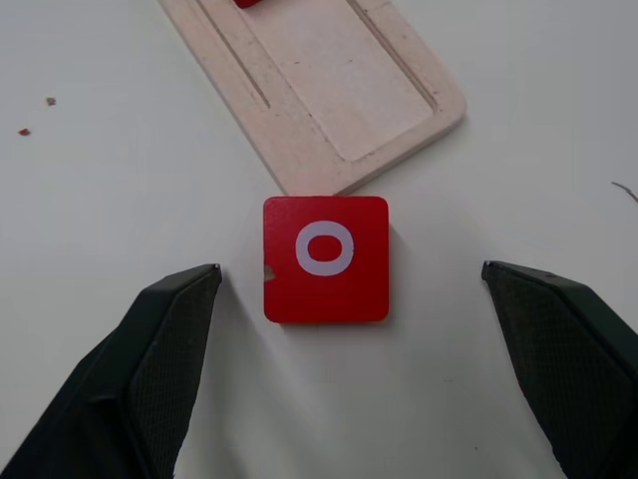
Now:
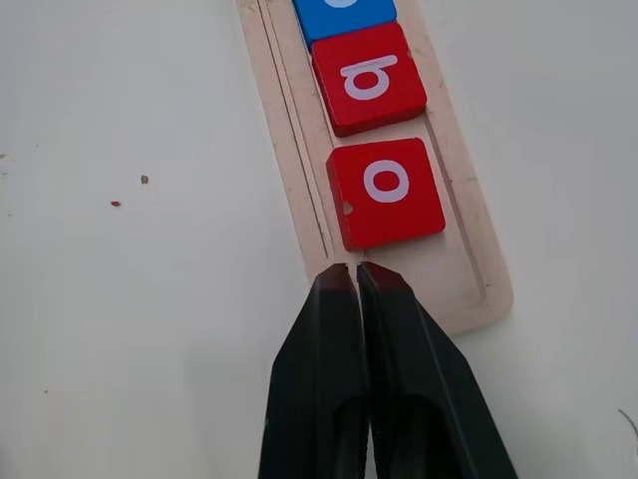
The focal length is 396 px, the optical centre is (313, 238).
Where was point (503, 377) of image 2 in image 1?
[497, 193]
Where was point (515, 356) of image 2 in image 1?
[501, 170]
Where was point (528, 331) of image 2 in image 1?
[505, 143]
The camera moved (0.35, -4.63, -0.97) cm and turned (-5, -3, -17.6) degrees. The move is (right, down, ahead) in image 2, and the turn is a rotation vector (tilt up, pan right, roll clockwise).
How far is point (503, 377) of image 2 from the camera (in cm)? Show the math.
Match in image 1: (497, 193)
Lens distortion: small
With the camera's turn undone = (497, 193) rotated by (5, 3, 17.6) degrees = (535, 220)
Shift in y = 220 - 377 = -157 px
Pixels from centre = 220 - 238 = -18 px
Depth = (focal length * move down - pixels from centre * move ahead) / shift = (396 * (-4.63) - (-18) * (-0.97)) / (-157) = (-1833.48 - 17.46) / (-157) = -1850.94 / (-157) = 11.8 cm
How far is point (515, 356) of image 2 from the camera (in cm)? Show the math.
Match in image 1: (501, 170)
Lens distortion: small
With the camera's turn undone = (501, 170) rotated by (5, 3, 17.6) degrees = (547, 198)
Shift in y = 198 - 356 = -158 px
Pixels from centre = 198 - 238 = -40 px
Depth = (focal length * move down - pixels from centre * move ahead) / shift = (396 * (-4.63) - (-40) * (-0.97)) / (-158) = (-1833.48 - 38.8) / (-158) = -1872.28 / (-158) = 11.8 cm
